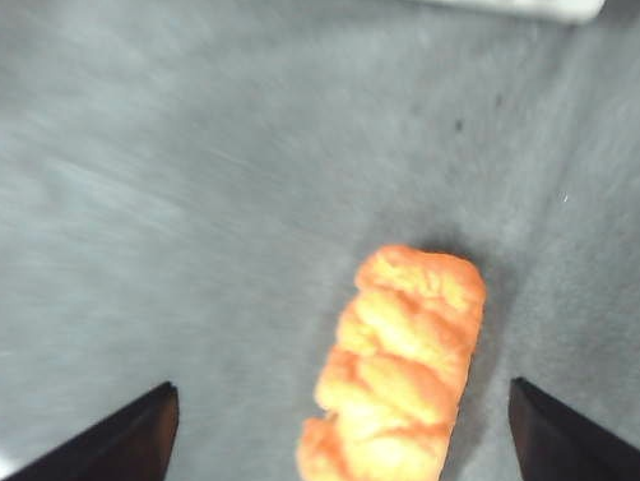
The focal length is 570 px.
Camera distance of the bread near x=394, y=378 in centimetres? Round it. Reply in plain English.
Close to 22 centimetres.

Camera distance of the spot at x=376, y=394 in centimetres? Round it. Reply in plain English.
Close to 22 centimetres.

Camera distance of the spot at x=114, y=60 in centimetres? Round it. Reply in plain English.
Close to 37 centimetres.

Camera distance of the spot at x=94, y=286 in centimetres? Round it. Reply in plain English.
Close to 33 centimetres.

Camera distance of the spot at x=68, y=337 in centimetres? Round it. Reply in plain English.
Close to 32 centimetres.

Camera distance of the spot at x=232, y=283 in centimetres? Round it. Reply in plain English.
Close to 30 centimetres.

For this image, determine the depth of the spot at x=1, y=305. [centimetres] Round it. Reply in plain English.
Maybe 35 centimetres.

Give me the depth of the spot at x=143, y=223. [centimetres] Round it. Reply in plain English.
Roughly 33 centimetres.

